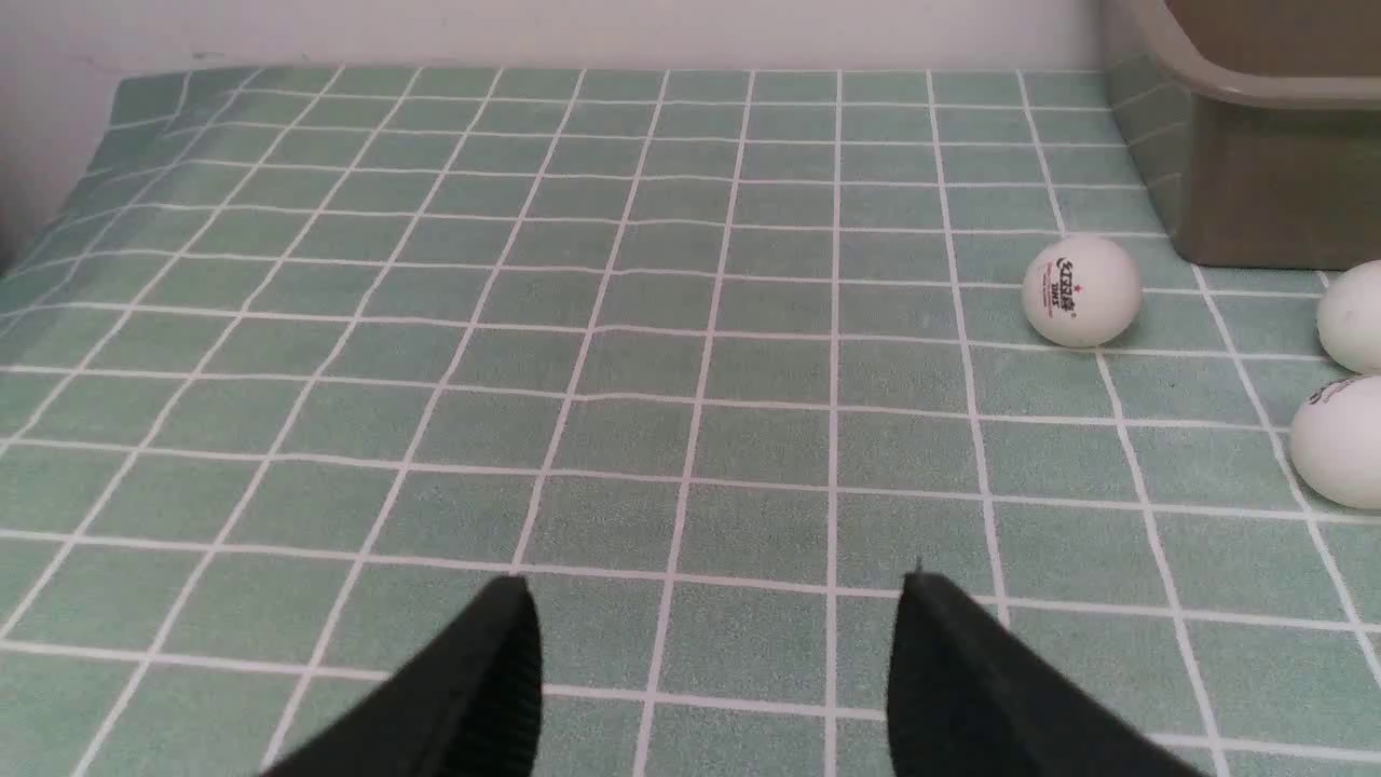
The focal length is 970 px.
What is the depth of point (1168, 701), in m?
0.256
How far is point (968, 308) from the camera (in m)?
0.384
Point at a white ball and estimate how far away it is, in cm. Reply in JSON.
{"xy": [1335, 433], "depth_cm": 28.6}
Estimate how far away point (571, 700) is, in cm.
26.2
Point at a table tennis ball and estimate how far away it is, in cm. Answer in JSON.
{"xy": [1081, 289], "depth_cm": 33.9}
